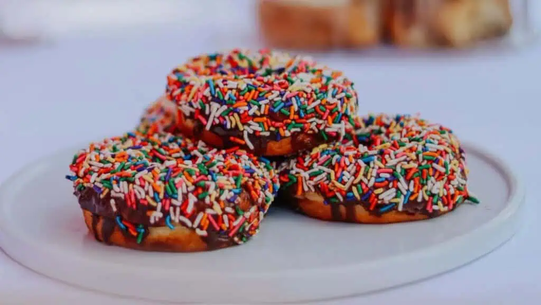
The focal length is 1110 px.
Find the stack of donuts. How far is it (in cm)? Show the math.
Location: (261, 157)
Opposite edges: (66, 176), (458, 144)
Apparent size = √((458 − 66)² + (176 − 144)²) = 393 px
Physical size ≈ 18.3 cm
Distance from the camera = focal length × physical size / apparent size = 1110 × 18.3 / 393 = 51.7 cm
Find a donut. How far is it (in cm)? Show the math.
Location: (171, 193)
Opposite edges: (66, 176), (272, 200)
Apparent size = √((272 − 66)² + (200 − 176)²) = 207 px
Physical size ≈ 9.1 cm
Distance from the camera = focal length × physical size / apparent size = 1110 × 9.1 / 207 = 48.8 cm
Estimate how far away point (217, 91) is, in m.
0.523
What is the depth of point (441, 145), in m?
0.524
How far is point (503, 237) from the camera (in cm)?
49.5
